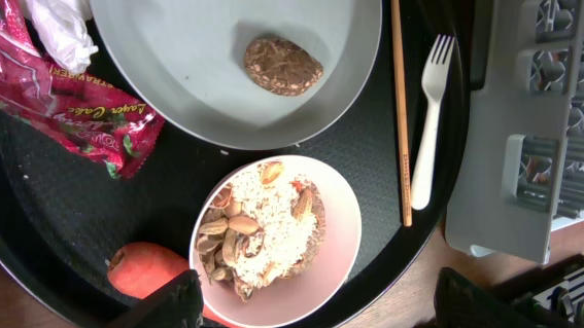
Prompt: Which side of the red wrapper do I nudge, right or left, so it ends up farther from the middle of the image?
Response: right

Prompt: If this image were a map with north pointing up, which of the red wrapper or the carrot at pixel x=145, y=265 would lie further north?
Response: the red wrapper

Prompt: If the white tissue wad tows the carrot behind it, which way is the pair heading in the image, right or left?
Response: left

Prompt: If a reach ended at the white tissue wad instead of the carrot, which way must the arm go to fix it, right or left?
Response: right

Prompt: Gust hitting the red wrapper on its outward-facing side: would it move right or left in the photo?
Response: right

